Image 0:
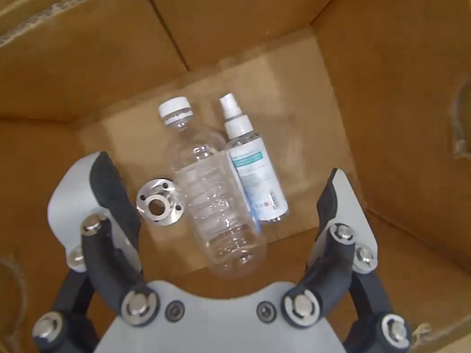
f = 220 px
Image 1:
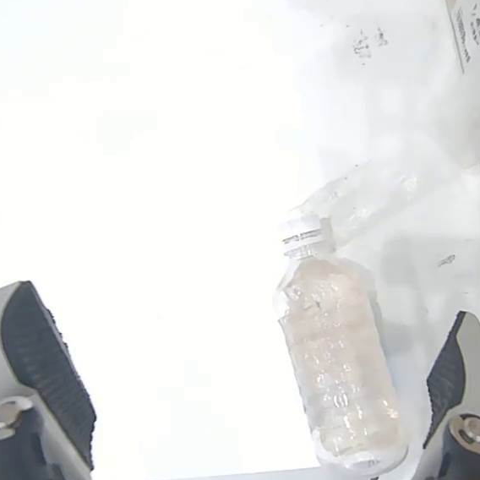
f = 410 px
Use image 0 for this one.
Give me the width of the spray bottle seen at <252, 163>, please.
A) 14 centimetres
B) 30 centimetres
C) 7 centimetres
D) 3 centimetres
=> D
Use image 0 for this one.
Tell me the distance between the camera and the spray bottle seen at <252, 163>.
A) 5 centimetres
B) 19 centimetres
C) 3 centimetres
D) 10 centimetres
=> B
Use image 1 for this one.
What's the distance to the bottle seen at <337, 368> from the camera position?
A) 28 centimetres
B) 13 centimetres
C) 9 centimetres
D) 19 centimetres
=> A
